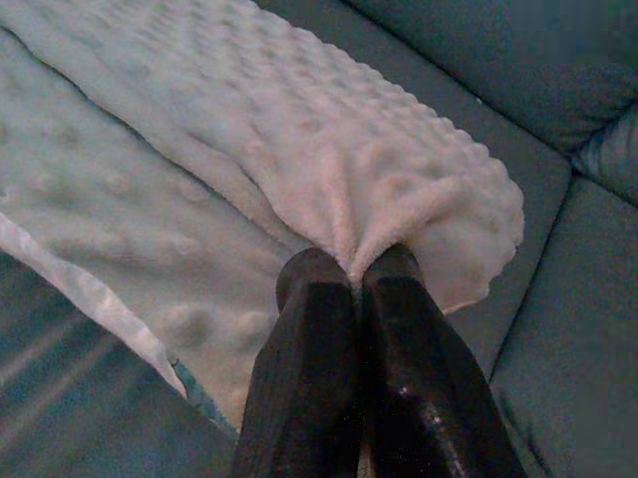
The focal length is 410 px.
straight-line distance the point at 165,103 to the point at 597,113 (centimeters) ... 40.3
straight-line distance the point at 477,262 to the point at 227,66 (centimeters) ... 12.6
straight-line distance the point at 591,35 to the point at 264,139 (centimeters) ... 37.0
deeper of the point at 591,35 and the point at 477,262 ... point at 591,35
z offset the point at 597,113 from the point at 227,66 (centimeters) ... 20.9
